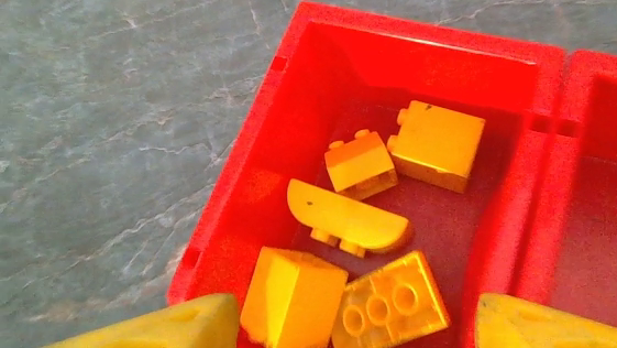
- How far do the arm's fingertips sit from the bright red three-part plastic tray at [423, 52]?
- 126 mm
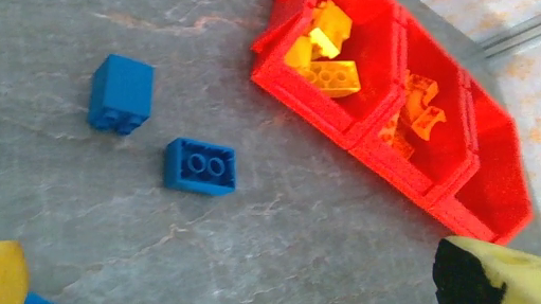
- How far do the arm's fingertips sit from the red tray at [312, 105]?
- 285 mm
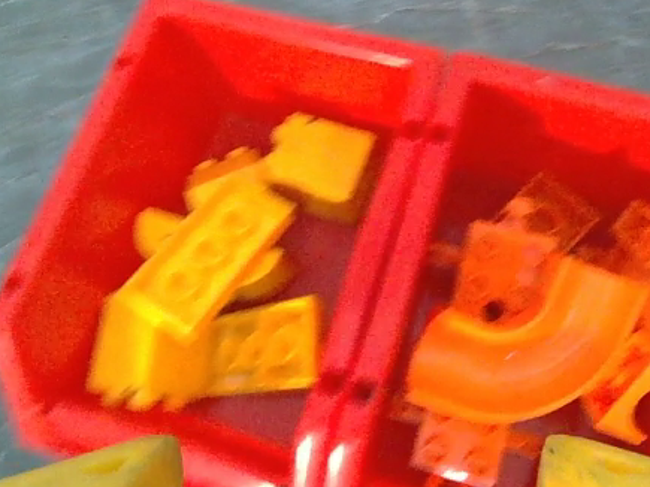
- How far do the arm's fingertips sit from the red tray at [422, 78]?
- 148 mm
